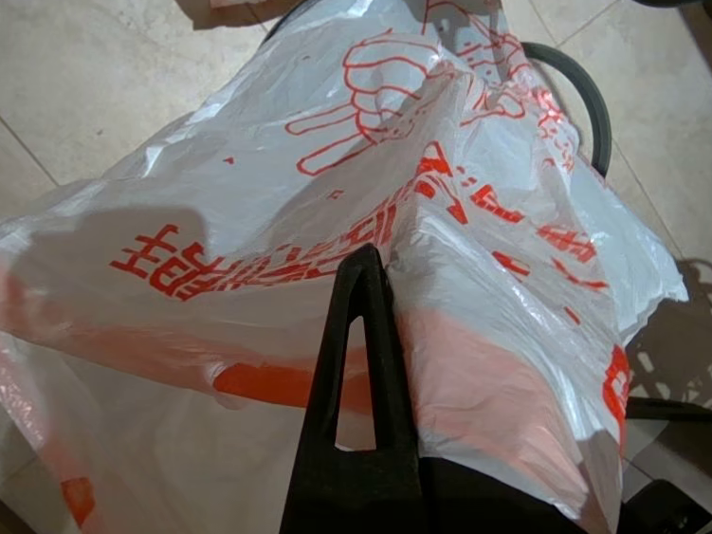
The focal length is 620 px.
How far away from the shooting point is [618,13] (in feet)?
2.774

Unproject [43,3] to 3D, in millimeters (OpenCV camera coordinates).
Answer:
(-351, -295, 686)

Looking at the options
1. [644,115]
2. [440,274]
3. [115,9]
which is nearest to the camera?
[440,274]

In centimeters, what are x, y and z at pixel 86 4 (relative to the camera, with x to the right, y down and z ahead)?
(-30.6, -29.7, 69.7)

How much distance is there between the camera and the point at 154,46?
0.717 m

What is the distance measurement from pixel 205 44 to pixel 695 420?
2.257ft

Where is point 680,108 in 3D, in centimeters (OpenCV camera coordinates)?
(44.9, -21.9, 88.4)

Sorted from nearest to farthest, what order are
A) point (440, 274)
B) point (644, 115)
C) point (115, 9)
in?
point (440, 274) < point (115, 9) < point (644, 115)

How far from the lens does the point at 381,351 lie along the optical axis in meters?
0.109

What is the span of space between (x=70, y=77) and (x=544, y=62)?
58.4cm

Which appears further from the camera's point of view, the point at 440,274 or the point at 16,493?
the point at 16,493

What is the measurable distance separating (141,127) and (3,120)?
152mm

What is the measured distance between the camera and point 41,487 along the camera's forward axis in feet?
2.440

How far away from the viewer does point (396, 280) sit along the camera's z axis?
12.9cm

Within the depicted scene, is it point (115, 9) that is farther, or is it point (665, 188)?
point (665, 188)

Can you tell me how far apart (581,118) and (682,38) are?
189mm

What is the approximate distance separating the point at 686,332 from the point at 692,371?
0.062 meters

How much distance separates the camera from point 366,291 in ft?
0.400

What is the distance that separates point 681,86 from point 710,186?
0.149 meters

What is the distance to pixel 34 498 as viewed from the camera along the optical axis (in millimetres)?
745

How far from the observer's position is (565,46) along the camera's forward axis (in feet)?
2.741

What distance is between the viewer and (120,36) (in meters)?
0.708
